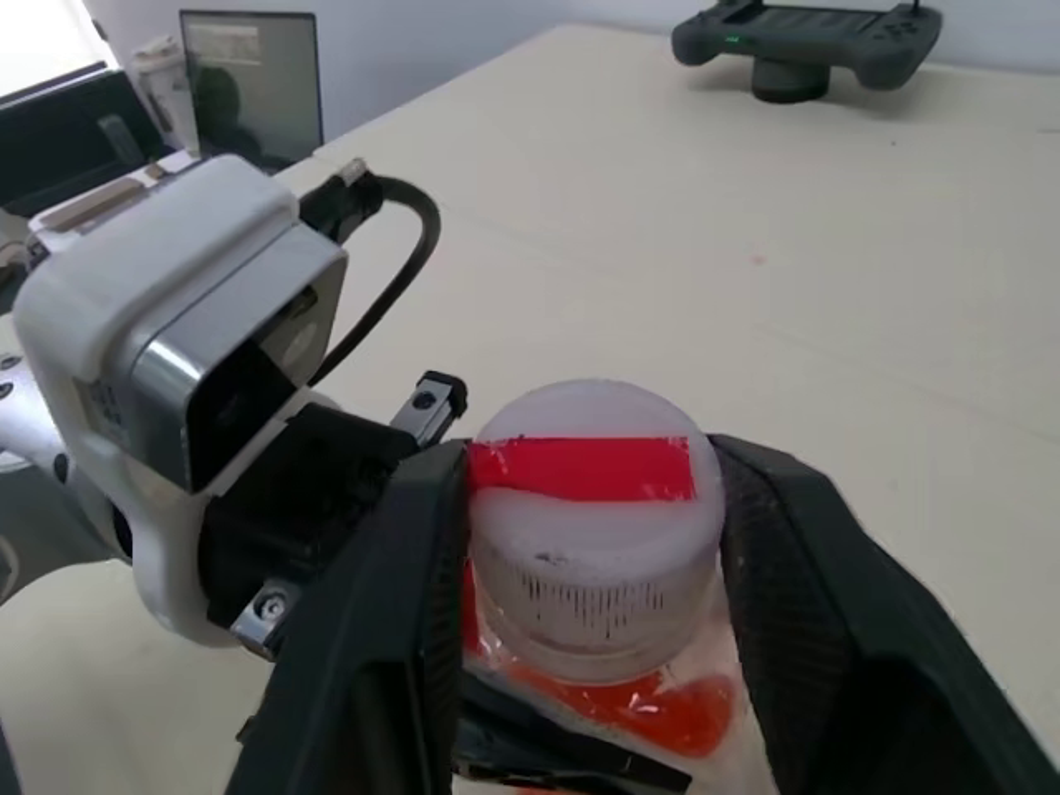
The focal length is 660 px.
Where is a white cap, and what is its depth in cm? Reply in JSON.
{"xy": [590, 587], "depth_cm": 8.3}
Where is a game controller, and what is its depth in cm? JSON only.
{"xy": [797, 45], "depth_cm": 51.5}
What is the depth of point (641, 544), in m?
0.084
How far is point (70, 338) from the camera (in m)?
0.091
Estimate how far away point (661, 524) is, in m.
0.086
